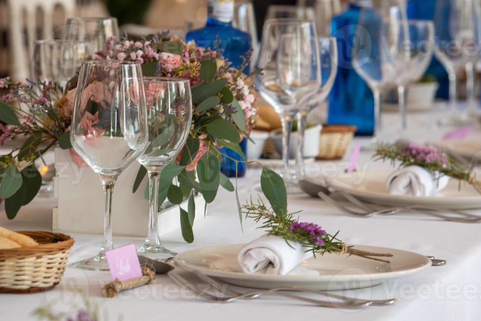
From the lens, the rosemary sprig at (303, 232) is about 5.1 ft away.
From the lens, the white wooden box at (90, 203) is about 6.1 ft away.
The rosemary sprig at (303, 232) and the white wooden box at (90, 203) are 1.2 ft apart.
